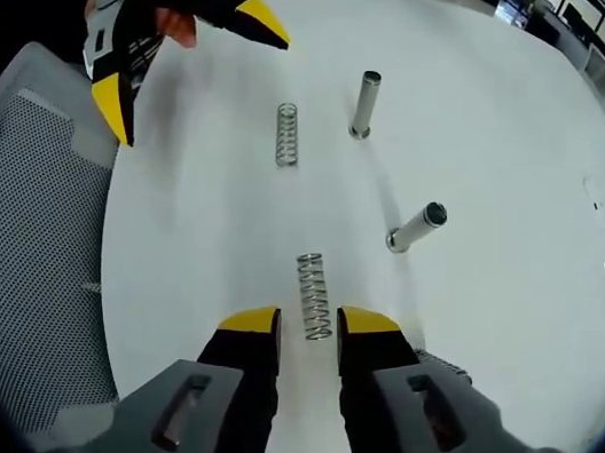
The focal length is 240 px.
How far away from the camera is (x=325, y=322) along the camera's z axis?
0.451 ft

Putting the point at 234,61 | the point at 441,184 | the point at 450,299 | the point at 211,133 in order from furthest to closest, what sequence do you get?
the point at 234,61
the point at 211,133
the point at 441,184
the point at 450,299

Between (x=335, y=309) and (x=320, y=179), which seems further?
(x=320, y=179)

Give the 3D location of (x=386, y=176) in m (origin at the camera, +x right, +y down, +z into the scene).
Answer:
(0.060, -0.035, 0.164)

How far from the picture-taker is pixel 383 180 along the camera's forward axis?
16.3 centimetres

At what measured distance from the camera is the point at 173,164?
0.176m

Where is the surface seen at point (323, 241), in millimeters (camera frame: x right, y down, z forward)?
(13, 10, 153)

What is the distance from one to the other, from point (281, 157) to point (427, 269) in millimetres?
129

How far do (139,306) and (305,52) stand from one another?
28.5cm

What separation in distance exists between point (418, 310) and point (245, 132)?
7.18 inches

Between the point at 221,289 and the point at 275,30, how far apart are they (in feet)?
0.568

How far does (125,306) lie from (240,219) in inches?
4.62

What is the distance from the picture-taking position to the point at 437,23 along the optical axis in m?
0.240

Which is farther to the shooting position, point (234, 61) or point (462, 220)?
point (234, 61)

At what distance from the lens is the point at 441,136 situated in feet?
0.567

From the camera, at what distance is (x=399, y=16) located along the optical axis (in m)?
0.242

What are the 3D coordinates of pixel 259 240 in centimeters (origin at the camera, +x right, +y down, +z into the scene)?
(-2.7, 0.9, 15.4)

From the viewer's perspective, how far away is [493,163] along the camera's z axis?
0.164 metres

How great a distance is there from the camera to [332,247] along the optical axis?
15.1cm

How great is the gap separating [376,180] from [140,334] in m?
0.207

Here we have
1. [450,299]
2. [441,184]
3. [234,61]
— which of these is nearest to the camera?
[450,299]

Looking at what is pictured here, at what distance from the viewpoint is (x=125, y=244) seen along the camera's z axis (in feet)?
0.518

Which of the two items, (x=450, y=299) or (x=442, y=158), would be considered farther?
(x=442, y=158)
